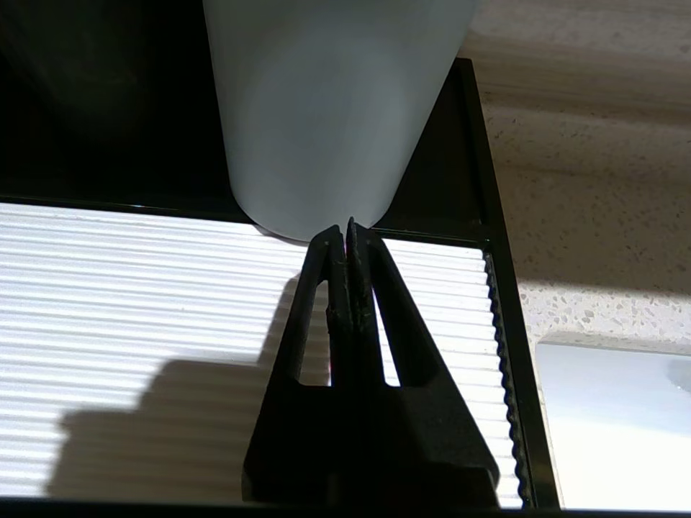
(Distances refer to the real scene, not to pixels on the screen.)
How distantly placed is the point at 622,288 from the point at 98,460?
25.2 centimetres

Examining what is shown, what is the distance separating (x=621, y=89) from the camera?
0.850 ft

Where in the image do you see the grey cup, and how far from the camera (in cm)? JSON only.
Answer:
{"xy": [320, 108], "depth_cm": 10.9}

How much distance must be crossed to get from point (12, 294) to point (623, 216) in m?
0.297

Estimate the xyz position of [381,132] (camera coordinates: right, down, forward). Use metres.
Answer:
(0.009, -0.032, 0.120)

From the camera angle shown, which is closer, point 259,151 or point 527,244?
point 259,151

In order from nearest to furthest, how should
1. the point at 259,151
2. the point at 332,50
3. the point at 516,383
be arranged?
the point at 332,50 < the point at 259,151 < the point at 516,383

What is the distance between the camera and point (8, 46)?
5.06 inches

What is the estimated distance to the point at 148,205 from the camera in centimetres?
15.6

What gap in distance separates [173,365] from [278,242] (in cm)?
5.2

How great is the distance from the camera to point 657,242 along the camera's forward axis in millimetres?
272

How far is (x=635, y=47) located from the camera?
0.240 m

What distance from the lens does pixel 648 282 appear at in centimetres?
25.9

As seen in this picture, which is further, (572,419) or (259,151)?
(572,419)

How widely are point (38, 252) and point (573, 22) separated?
247mm

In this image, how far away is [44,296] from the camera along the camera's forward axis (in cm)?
13.3

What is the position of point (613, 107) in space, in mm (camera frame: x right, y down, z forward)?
(145, -82, 268)

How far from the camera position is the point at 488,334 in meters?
0.154
